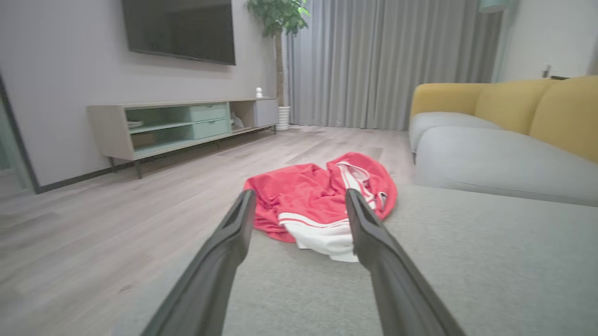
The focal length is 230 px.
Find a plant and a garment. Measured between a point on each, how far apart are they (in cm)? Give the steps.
Plant: pixel (279, 13), depth: about 281.4 cm
Garment: pixel (302, 218), depth: about 29.9 cm
Gap in the image plane: about 214.9 cm
Depth gap = 281.4 - 29.9 = 251.5 cm
Distance = sqrt(gap in the image plane^2 + depth gap^2) = sqrt(214.9^2 + 251.5^2) = 330.8 cm
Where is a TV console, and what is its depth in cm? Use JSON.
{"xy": [183, 124], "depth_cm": 188.2}
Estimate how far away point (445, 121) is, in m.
1.711
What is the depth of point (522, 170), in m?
0.630
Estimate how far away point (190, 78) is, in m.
2.208
